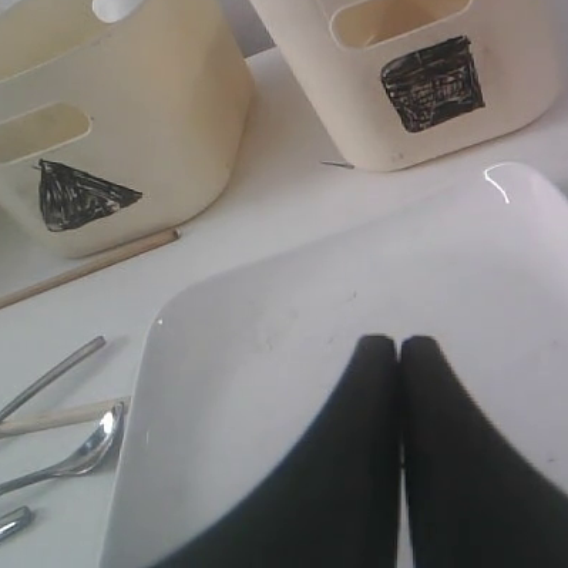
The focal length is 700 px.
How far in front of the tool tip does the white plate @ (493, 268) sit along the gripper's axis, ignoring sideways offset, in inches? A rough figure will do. 9 in or so.
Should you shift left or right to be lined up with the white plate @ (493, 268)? I'm going with right.
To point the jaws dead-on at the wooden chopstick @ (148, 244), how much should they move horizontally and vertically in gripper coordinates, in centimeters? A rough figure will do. Go 17 cm to the left and 14 cm down.
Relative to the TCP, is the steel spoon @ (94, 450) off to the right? no
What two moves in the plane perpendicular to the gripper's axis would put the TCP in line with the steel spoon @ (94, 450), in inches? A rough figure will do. Aligning the claw with the steel spoon @ (94, 450) in the tool frame takes 6 in to the left and 7 in down.
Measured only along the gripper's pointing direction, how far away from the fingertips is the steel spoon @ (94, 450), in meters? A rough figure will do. I'd say 0.20 m.
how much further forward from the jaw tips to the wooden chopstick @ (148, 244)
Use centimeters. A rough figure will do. The wooden chopstick @ (148, 244) is 37 cm ahead.
